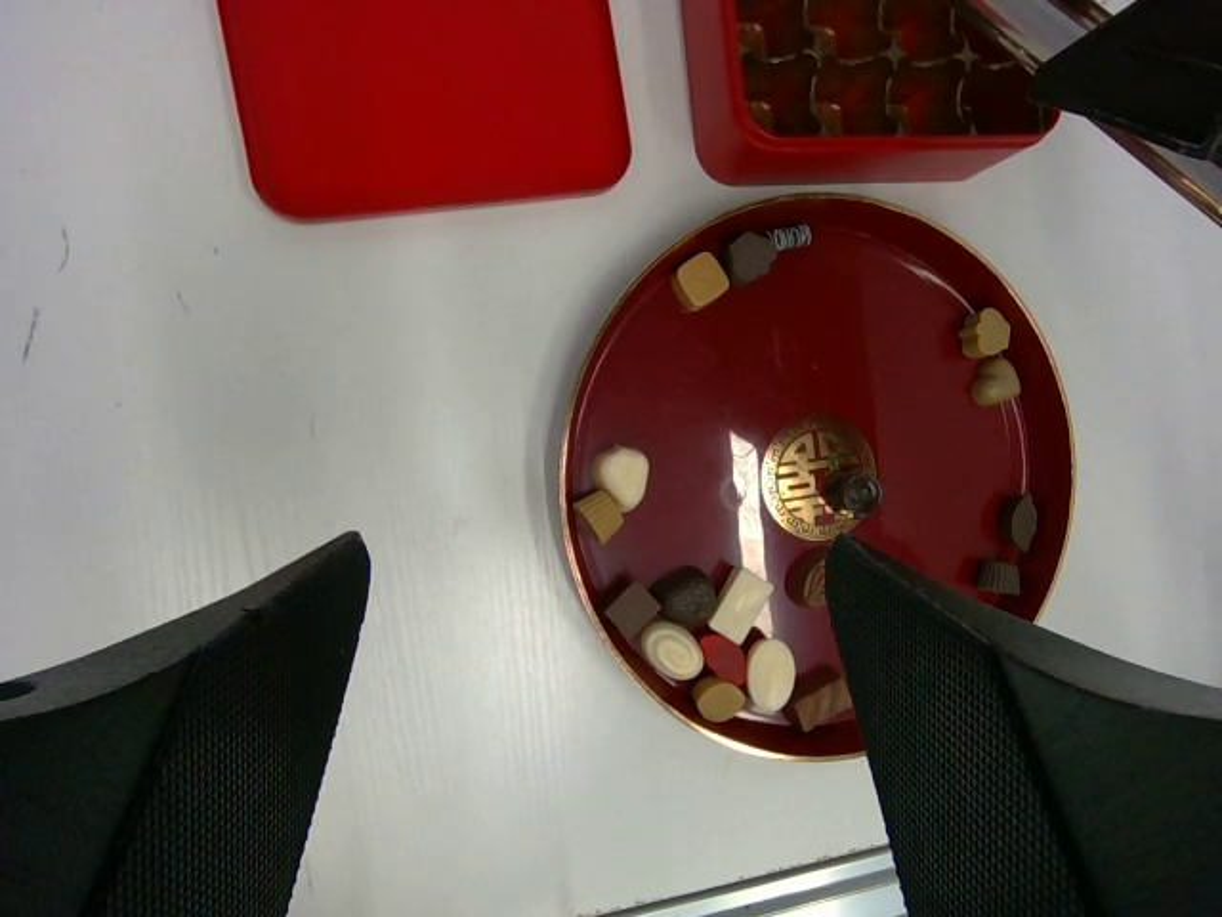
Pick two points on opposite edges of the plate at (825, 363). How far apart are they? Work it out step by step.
True size ≈ 29.8 cm
Edge pixels: (597, 627), (1023, 303)
Apparent size = √((1023 - 597)² + (627 - 303)²) = 535 px
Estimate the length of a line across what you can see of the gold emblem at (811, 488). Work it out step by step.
True size ≈ 6.9 cm
Edge pixels: (795, 534), (836, 419)
Apparent size = √((836 - 795)² + (534 - 419)²) = 122 px
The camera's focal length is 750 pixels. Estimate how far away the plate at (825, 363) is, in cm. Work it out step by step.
Depth = focal length × true size / apparent size = 750 × 29.8 / 535 = 41.8 cm
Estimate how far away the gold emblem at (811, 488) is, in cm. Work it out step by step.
Depth = focal length × true size / apparent size = 750 × 6.9 / 122 = 42.4 cm
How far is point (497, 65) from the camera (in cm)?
37.5
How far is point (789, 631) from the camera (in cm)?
41.5
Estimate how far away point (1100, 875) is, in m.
0.071
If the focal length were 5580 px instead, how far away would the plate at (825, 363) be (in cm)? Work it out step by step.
Depth = focal length × true size / apparent size = 5580 × 29.8 / 535 = 310.8 cm
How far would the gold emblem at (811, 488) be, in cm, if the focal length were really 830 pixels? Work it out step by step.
Depth = focal length × true size / apparent size = 830 × 6.9 / 122 = 46.9 cm
